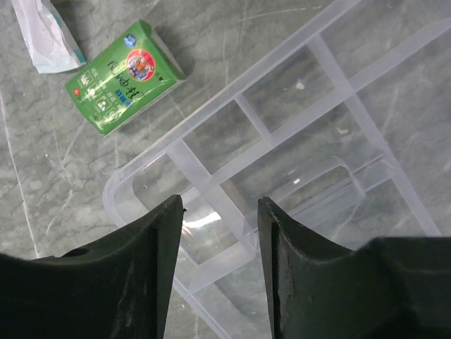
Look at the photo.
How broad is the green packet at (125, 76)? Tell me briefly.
About 3.4 cm.

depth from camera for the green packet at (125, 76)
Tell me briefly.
It's 14.0 cm away.

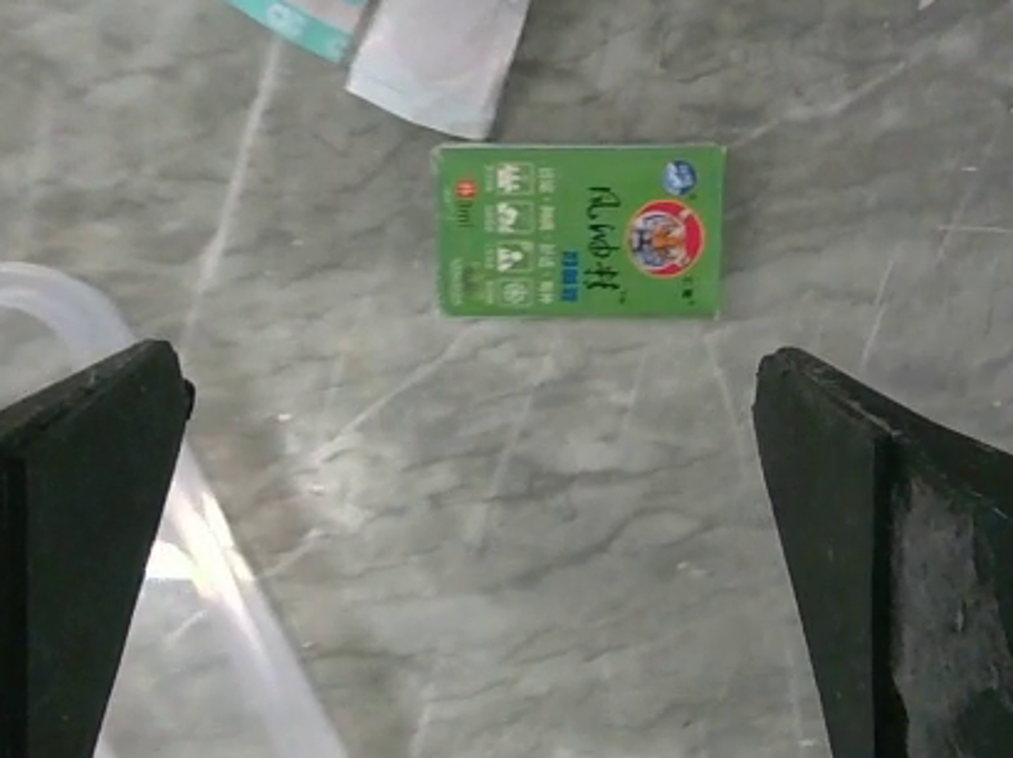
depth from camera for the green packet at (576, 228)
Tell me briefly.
It's 20.1 cm away.

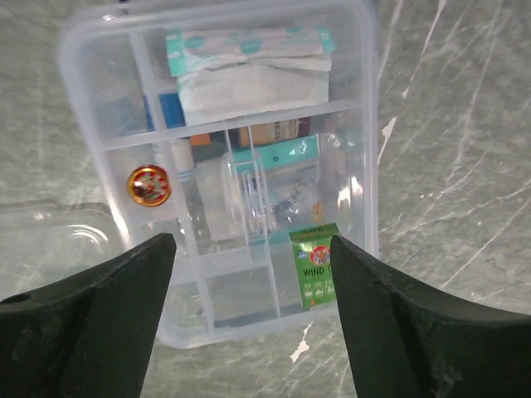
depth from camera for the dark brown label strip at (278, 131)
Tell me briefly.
It's 26.5 cm away.

